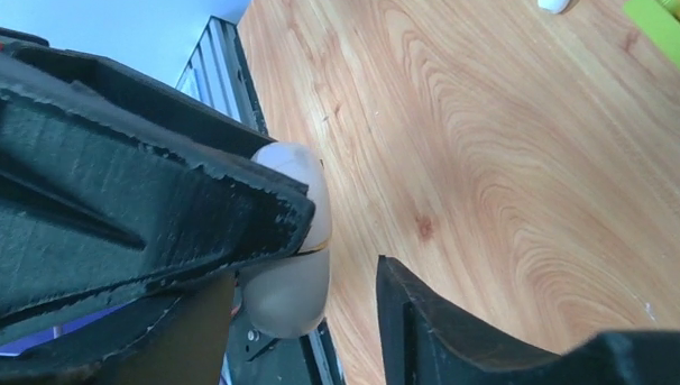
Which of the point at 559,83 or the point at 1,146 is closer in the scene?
the point at 1,146

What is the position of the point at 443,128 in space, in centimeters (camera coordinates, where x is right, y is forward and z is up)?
(6.3, 29.6, 3.9)

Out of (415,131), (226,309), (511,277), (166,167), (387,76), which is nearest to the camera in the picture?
(166,167)

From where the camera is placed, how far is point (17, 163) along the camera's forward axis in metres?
0.092

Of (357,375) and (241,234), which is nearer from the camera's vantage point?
(241,234)

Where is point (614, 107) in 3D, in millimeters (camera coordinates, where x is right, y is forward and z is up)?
(124, 221, 38)

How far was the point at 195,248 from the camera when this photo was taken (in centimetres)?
9.8

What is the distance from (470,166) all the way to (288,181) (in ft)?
0.643

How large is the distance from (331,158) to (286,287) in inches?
10.88

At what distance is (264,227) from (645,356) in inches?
2.90

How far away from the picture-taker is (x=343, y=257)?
353 mm

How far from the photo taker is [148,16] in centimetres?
57.1

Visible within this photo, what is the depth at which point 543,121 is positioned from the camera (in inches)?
9.70

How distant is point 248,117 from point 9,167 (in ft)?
1.370

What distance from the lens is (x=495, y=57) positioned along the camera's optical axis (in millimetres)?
273

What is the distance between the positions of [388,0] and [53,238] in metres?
0.306

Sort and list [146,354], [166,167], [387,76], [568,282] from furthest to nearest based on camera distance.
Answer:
[387,76], [568,282], [166,167], [146,354]

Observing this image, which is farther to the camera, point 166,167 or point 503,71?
point 503,71

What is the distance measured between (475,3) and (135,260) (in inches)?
10.18

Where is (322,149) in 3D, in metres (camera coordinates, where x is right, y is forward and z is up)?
(-0.014, 0.390, 0.034)

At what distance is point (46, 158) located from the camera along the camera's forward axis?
0.092 m

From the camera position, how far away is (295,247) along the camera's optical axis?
3.93 inches

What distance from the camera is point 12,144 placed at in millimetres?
91
